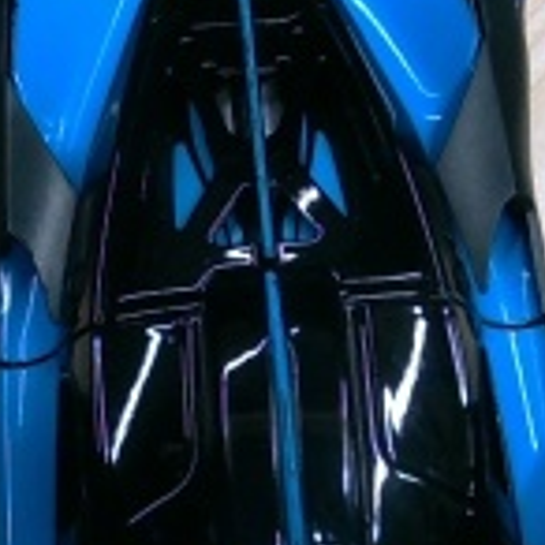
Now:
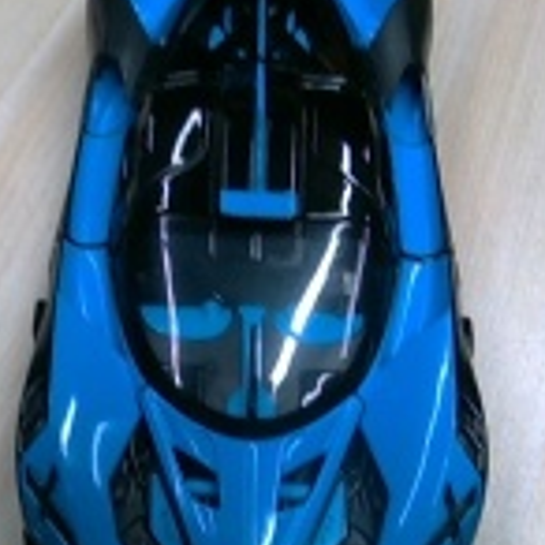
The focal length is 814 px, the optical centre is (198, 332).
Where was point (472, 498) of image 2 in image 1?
out of view
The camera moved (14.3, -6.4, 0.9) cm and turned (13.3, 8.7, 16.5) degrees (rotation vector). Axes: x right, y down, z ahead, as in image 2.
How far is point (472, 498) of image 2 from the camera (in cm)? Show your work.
Same point in image 1: out of view, so can't triangulate
Depth ≈ 11.2 cm
